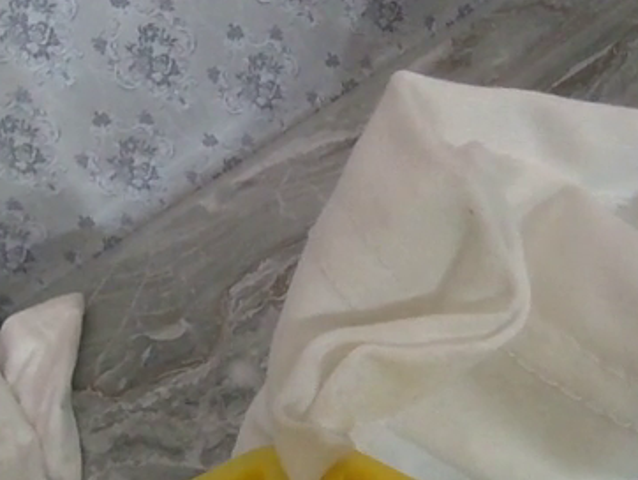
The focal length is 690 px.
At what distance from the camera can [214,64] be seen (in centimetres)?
50.7

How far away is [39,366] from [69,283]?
8.8 cm

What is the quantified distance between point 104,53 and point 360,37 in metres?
0.199

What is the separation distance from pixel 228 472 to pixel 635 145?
0.064 metres

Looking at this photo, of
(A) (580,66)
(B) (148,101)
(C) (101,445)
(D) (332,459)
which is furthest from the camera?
(B) (148,101)

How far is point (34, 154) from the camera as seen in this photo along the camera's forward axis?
485 mm

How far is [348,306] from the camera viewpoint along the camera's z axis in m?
0.088

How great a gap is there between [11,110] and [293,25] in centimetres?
21.1

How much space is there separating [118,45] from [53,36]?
43 millimetres

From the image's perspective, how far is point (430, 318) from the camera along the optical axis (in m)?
0.086

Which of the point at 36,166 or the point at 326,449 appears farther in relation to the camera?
the point at 36,166

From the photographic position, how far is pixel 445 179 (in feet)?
0.276

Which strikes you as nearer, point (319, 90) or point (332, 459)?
point (332, 459)

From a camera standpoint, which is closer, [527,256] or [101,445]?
[527,256]

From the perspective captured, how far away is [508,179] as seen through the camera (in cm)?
8.6

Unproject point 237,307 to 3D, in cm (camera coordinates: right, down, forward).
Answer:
(-5.2, 4.2, 43.2)

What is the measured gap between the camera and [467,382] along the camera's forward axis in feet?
0.302

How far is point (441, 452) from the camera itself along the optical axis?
3.80 inches

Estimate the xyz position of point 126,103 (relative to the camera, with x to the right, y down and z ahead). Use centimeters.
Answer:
(-14.0, -9.9, 49.4)

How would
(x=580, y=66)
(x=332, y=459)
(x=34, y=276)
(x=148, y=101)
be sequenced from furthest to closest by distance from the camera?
(x=34, y=276), (x=148, y=101), (x=580, y=66), (x=332, y=459)

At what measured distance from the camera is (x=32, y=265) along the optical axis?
53.2 cm

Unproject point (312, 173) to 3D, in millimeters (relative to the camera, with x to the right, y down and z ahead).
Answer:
(-5, -47, 491)

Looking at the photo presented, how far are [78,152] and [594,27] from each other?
376 mm
